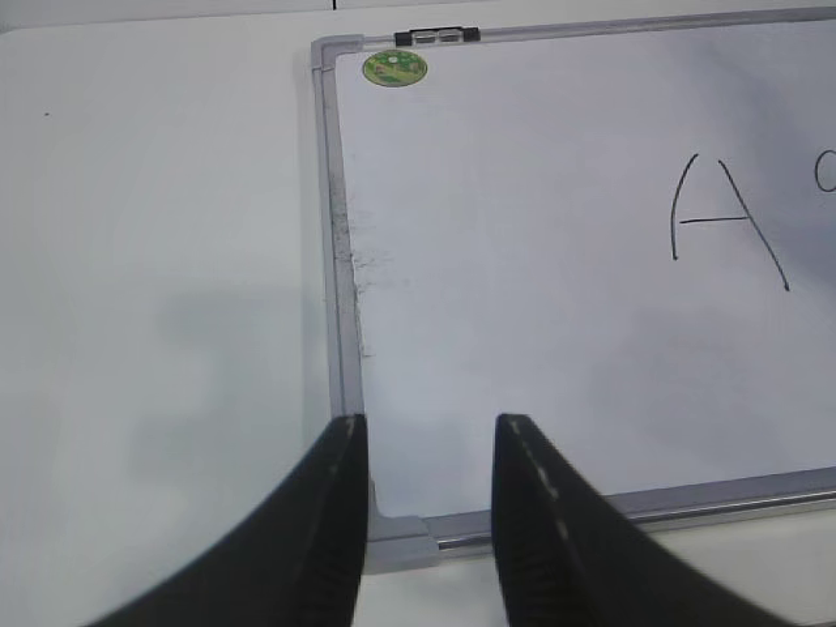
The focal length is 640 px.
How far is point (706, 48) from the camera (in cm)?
52.3
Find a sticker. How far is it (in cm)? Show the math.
Position in the image: (393, 68)
Edge pixels: (363, 68), (426, 68)
Size in pixels = 426 − 363 = 63 px
Actual size ≈ 5.0 cm
Depth = focal length × actual size ÷ size in pixels = 640 × 5.0 ÷ 63 = 50.8 cm
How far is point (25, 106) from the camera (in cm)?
48.7
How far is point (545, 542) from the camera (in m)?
0.08
